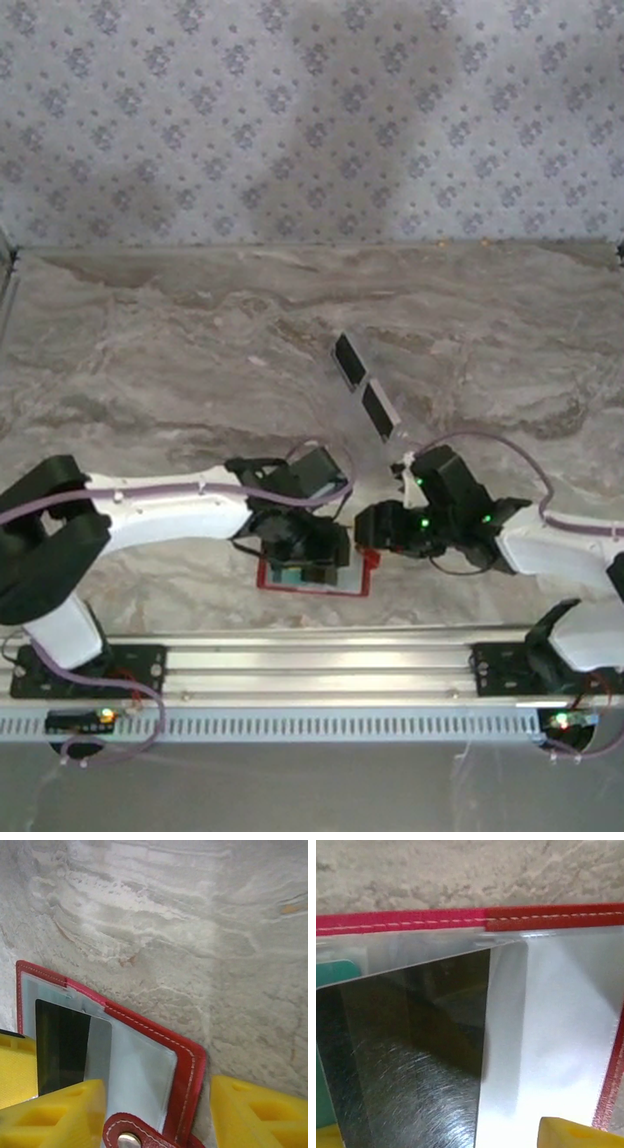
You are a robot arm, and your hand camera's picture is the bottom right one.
Operator: Lateral offset, tool tip to the glossy dark-and-silver rectangular plastic card at <407, 1079>?
Robot: 1.1 cm left
Operator: Compute the up-down displacement of the glossy dark-and-silver rectangular plastic card at <407, 1079> from the gripper's pointing axis in the gripper's frame.
Robot: 2.6 cm up
Operator: What's the depth of the glossy dark-and-silver rectangular plastic card at <407, 1079> in this frame?
Robot: 7.4 cm
